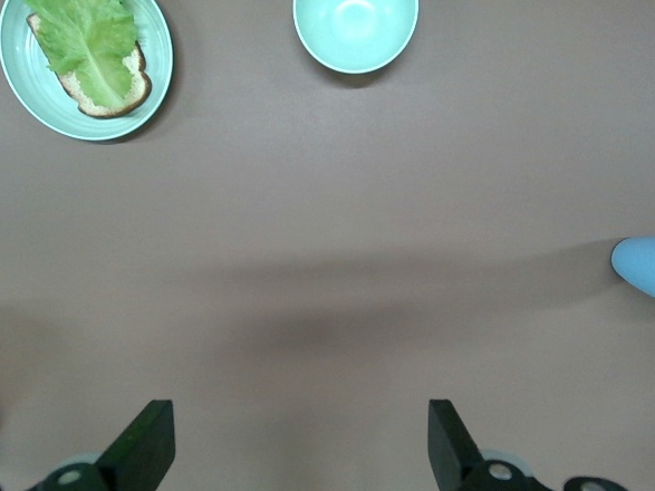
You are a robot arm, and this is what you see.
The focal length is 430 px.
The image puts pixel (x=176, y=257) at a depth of 57.1cm.
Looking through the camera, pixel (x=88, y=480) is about 10.3cm away.
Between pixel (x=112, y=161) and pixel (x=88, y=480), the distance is 52.1cm.
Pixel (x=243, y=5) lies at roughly 51.3cm from the camera.
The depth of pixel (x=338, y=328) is 58.9cm.
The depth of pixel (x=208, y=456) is 62.6cm.
